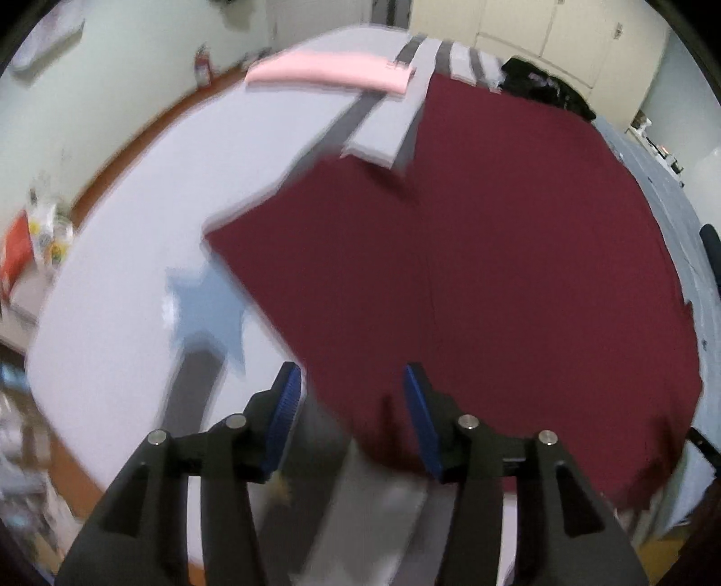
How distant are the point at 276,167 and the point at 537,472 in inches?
12.03

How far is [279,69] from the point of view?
363 millimetres

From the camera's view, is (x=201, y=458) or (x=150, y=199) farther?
(x=150, y=199)

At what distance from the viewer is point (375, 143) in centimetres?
29.1

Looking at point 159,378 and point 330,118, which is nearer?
point 159,378

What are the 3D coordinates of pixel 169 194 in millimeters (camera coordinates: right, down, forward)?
(-206, -114, 244)

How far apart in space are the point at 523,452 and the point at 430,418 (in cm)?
3.2

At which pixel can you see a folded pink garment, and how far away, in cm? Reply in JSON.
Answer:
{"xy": [329, 75], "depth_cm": 35.4}

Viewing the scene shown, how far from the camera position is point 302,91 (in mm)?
362

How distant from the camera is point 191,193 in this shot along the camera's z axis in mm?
243

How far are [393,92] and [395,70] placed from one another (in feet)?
0.28

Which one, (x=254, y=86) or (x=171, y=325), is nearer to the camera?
(x=171, y=325)

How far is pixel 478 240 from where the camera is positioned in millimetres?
204

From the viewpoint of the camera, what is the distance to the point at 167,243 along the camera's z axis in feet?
0.69

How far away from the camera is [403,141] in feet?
0.97

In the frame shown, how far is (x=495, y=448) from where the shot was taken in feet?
0.20

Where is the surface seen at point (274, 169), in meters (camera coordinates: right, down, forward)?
(-0.083, -0.131, 0.257)

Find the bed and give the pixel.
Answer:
[135,235]

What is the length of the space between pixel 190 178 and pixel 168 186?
0.03 meters
